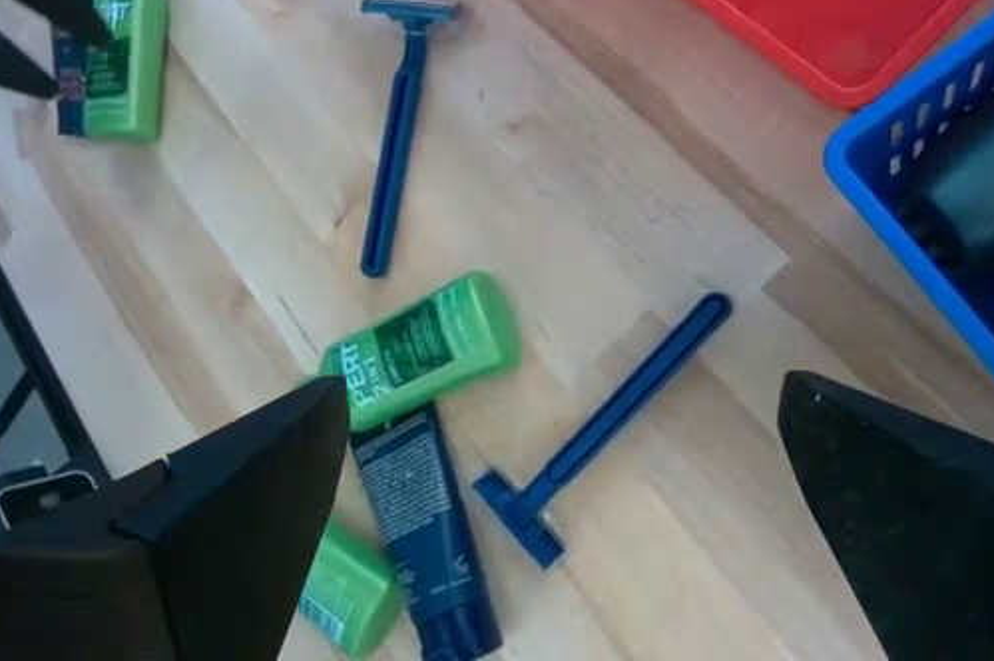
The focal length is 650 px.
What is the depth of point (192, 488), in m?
0.07
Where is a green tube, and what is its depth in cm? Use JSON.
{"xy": [417, 349], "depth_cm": 23.6}
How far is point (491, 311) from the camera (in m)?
0.23
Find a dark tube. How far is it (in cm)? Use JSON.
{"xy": [423, 540], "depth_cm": 23.9}
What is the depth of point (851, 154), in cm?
15.3
